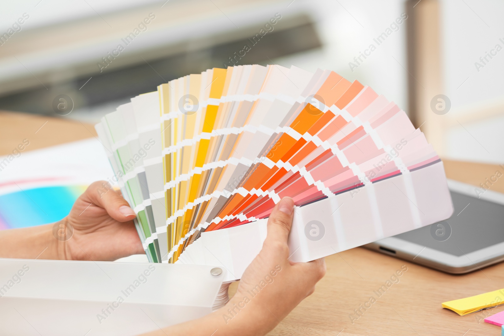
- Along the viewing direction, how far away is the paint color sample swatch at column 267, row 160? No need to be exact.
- Estimated at 23 inches.
